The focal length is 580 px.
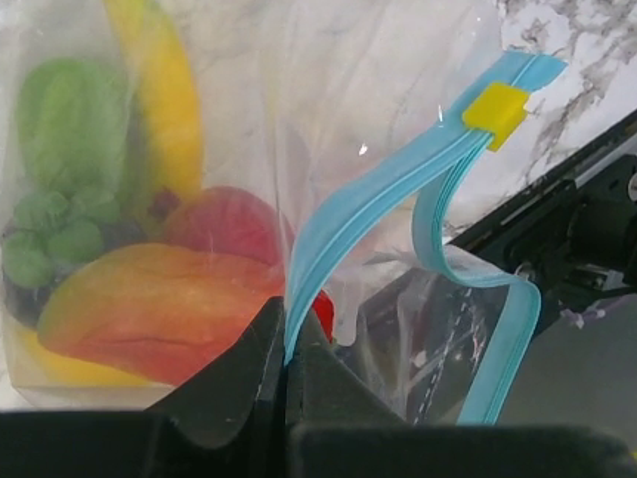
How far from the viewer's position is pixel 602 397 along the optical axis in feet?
2.215

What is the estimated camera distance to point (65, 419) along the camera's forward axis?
3.3cm

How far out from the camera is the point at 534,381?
59.2cm

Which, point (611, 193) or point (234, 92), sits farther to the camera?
point (611, 193)

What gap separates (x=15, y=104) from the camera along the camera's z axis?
0.290m

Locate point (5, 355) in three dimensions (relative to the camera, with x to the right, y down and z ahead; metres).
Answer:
(-0.173, 0.064, 0.314)

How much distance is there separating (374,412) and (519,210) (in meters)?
0.479

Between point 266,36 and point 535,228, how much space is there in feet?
1.039

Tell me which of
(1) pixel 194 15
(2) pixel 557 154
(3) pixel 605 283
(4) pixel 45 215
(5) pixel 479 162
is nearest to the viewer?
(4) pixel 45 215

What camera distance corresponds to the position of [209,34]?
1.065 ft

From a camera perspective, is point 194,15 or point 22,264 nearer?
point 22,264

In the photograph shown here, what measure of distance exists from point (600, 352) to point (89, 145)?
58.8cm

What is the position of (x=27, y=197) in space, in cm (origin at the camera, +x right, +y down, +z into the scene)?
(-14.9, -2.1, 29.3)

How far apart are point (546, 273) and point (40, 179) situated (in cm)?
44.8

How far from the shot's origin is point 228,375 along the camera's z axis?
9.4 cm

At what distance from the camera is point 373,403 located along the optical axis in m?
0.084

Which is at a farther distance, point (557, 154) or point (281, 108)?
point (557, 154)

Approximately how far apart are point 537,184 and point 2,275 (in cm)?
43.6

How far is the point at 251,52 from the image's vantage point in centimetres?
33.4

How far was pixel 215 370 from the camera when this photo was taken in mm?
96

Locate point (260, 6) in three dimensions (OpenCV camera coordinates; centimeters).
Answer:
(-3.4, -13.7, 34.1)

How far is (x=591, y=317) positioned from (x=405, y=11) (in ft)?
1.310

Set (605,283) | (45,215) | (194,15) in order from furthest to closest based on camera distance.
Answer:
(605,283) > (194,15) > (45,215)
